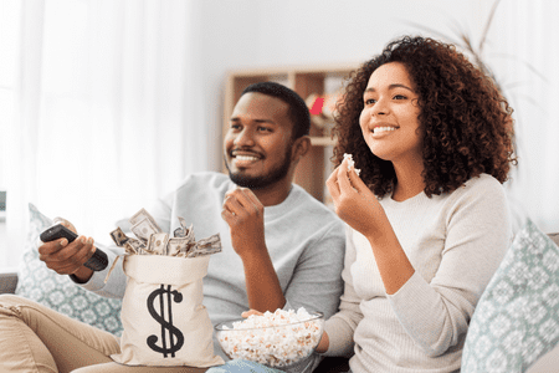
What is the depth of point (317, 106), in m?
3.033
